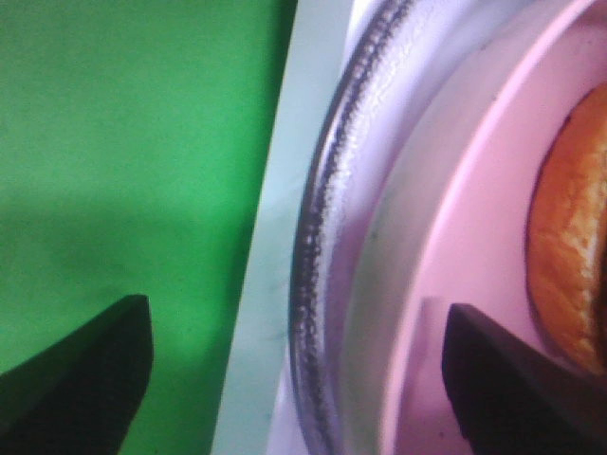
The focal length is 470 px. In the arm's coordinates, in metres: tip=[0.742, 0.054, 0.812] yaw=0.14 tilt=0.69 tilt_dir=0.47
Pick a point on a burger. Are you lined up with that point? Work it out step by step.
Burger: at (568, 255)
Going straight down, the gripper lands at: (304, 333)
Gap right in the image ≈ 0.073 m
Gap up in the image ≈ 0.016 m
Image right, in the arm's axes = (cos(yaw), sin(yaw)) = (cos(0.14), sin(0.14)) = (0.990, 0.140)
Image up, in the arm's axes = (-sin(yaw), cos(yaw)) = (-0.140, 0.990)
Move = gap right × image right + gap up × image up = 0.073 × (0.990, 0.140) + 0.016 × (-0.140, 0.990) = (0.070, 0.026) m
Goal = tip + move = (0.742, 0.054) + (0.070, 0.026) = (0.812, 0.080) m
Distance to move = √(0.070² + 0.026²) = 0.075 m
Lined up (within 0.02 m)? 0.075 ≥ 0.02, so no
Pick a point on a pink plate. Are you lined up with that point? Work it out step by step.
Pink plate: at (454, 285)
Going straight down, the gripper lands at: (304, 333)
Gap right in the image ≈ 0.049 m
Gap up in the image ≈ 0.005 m
Image right, in the arm's axes = (cos(yaw), sin(yaw)) = (cos(0.14), sin(0.14)) = (0.990, 0.140)
Image up, in the arm's axes = (-sin(yaw), cos(yaw)) = (-0.140, 0.990)
Move = gap right × image right + gap up × image up = 0.049 × (0.990, 0.140) + 0.005 × (-0.140, 0.990) = (0.048, 0.012) m
Goal = tip + move = (0.742, 0.054) + (0.048, 0.012) = (0.790, 0.066) m
Distance to move = √(0.048² + 0.012²) = 0.049 m
Lined up (within 0.02 m)? 0.049 ≥ 0.02, so no
